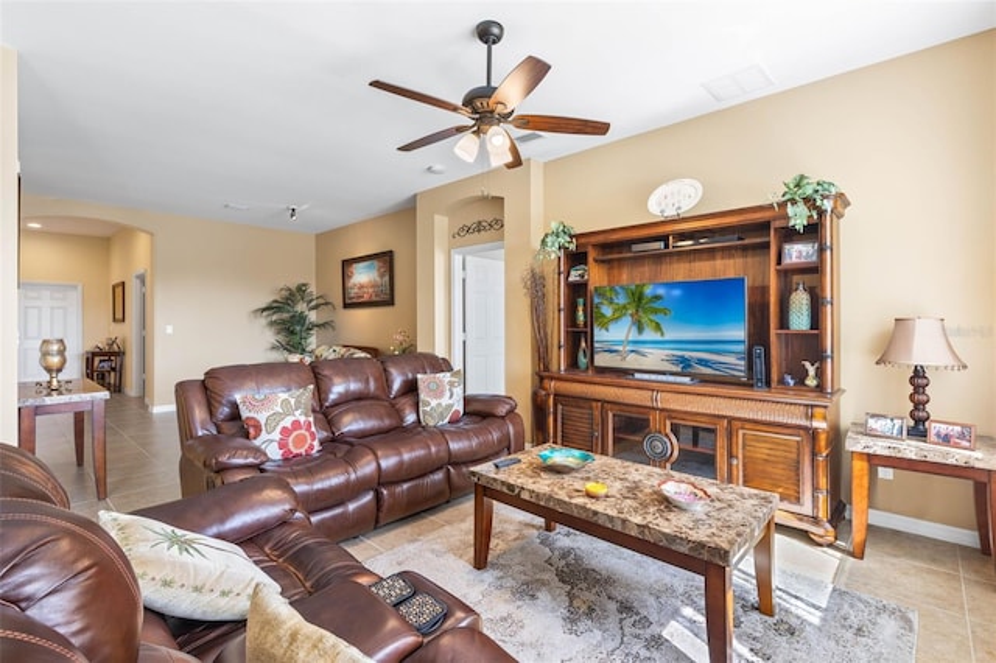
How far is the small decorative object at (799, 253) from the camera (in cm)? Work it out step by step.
Edge pixels: (780, 253), (819, 251)
True size ≈ 23.4 cm
Apparent size = √((819 - 780)² + (253 - 251)²) = 39 px
Focal length ≈ 480 px
Distance = focal length · true size / apparent size = 480 · 23.4 / 39 = 288.0 cm
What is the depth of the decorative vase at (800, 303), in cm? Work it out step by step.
Edge pixels: (800, 281), (800, 331)
True size ≈ 30.8 cm
Apparent size = 331 - 281 = 50 px
Distance = focal length · true size / apparent size = 480 · 30.8 / 50 = 295.7 cm
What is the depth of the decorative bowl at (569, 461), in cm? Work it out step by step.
Edge pixels: (537, 457), (593, 461)
True size ≈ 28.6 cm
Apparent size = √((593 - 537)² + (461 - 457)²) = 56 px
Distance = focal length · true size / apparent size = 480 · 28.6 / 56 = 245.1 cm
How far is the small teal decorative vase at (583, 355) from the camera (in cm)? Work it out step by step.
Edge pixels: (582, 336), (582, 370)
True size ≈ 28.6 cm
Apparent size = 370 - 336 = 34 px
Distance = focal length · true size / apparent size = 480 · 28.6 / 34 = 403.8 cm
